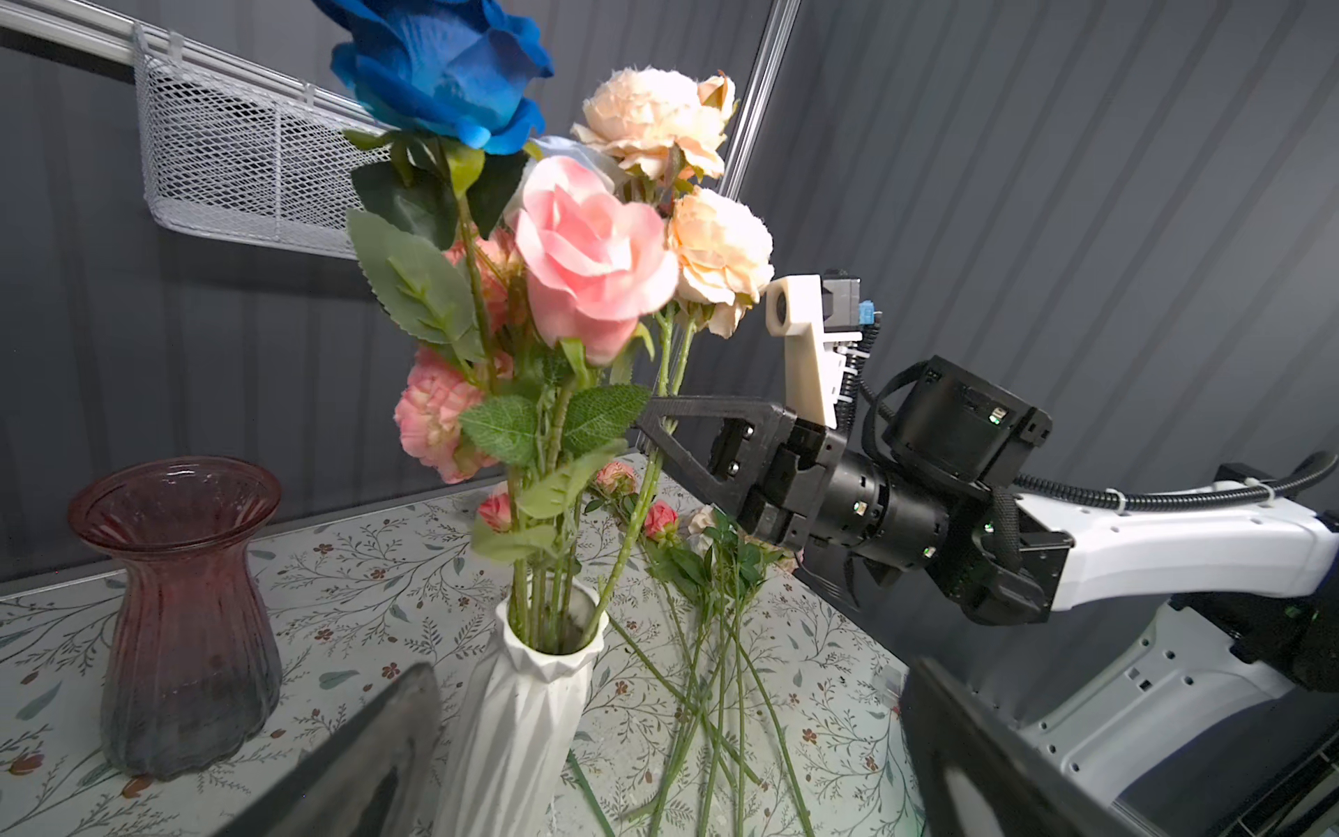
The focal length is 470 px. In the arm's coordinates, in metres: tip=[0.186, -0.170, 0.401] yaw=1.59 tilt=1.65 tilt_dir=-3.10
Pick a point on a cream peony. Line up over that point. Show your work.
Cream peony: pixel (720, 250)
Where the gripper would land: below the picture
Offset right in the picture ≈ 0.007 m
Offset up in the picture ≈ 0.174 m
Picture right, in the arm's axes = (cos(yaw), sin(yaw)) = (cos(1.59), sin(1.59)) = (-0.019, 1.000)
Picture up, in the arm's axes = (-sin(yaw), cos(yaw)) = (-1.000, -0.019)
Move = offset right × picture right + offset up × picture up = 0.007 × (-0.019, 1.000) + 0.174 × (-1.000, -0.019) = (-0.174, 0.004) m
Goal = tip + move = (0.186, -0.170) + (-0.174, 0.004) = (0.012, -0.166) m
Distance to move = √((-0.174)² + 0.004²) = 0.174 m
Lined up already (within 0.02 m)? 0.174 ≥ 0.02, so no
